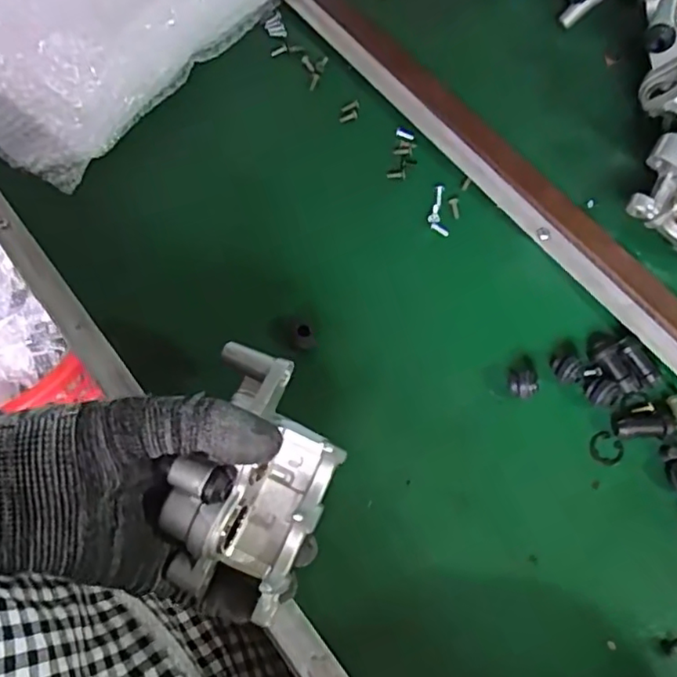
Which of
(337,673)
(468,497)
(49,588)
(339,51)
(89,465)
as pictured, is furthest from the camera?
(339,51)

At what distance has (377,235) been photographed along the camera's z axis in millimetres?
391

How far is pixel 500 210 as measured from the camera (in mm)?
398

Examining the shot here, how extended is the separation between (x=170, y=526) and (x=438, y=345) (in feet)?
0.606

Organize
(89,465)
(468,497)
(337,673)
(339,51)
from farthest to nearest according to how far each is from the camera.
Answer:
(339,51)
(468,497)
(337,673)
(89,465)

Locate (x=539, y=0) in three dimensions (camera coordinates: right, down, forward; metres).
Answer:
(0.158, -0.266, 0.470)

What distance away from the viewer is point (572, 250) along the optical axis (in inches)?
15.21

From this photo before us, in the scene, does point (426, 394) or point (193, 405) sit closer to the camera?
point (193, 405)

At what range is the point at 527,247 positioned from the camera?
0.391 meters

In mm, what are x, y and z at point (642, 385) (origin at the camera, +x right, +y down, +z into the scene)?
(180, 28, 354)

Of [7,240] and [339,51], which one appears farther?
[339,51]

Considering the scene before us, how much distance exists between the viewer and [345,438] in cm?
34.1

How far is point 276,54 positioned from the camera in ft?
1.465

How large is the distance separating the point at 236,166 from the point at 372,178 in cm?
9.3

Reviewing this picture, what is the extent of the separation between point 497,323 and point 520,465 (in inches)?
3.43

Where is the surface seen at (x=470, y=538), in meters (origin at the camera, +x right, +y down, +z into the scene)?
(0.072, 0.110, 0.328)

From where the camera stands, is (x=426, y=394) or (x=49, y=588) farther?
(x=426, y=394)

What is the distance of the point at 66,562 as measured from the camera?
24.1cm

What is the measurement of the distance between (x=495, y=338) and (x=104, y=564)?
24.4 centimetres

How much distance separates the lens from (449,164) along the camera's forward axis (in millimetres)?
411

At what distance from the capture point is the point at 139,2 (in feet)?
1.131

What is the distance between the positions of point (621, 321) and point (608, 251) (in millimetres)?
51

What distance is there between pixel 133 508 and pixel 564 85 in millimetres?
413
